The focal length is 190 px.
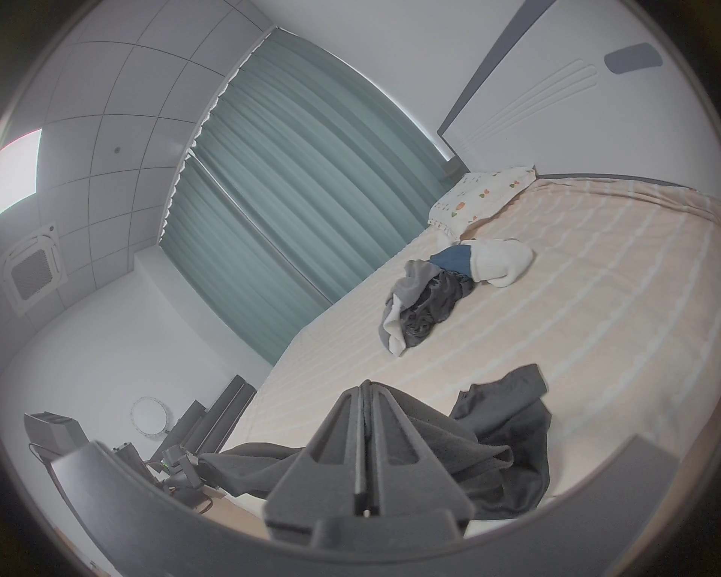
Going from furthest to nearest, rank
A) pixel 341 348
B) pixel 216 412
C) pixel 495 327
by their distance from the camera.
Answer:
pixel 216 412 > pixel 341 348 > pixel 495 327

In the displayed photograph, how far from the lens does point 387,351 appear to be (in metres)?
0.555

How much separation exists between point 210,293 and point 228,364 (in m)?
1.037

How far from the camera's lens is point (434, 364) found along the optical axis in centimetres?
38.3

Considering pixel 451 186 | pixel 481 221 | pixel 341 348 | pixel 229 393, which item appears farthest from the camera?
pixel 229 393

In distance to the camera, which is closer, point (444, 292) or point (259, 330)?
point (444, 292)

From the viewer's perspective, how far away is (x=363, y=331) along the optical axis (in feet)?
2.570

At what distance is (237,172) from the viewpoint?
1.604m

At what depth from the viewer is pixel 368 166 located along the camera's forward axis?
4.805 ft

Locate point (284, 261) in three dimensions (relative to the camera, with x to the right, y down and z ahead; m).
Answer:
(-0.801, -0.294, 1.971)

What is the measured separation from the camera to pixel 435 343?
432 mm

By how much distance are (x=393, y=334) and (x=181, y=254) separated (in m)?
3.254

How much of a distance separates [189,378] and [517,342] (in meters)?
3.211

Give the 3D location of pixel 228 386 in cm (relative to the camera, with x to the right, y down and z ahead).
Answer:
(-175.2, 129.7, 211.8)

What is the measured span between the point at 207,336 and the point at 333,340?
2.425 m

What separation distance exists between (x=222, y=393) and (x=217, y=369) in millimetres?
394

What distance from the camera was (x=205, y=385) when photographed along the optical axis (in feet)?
6.685

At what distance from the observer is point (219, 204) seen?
5.865ft

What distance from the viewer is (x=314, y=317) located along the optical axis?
7.319ft

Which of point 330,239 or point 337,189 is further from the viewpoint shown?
point 330,239

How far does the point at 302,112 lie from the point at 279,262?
1478 mm

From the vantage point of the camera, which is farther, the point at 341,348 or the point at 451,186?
the point at 451,186

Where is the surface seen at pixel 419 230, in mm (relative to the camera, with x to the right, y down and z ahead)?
(527, -511, 1631)
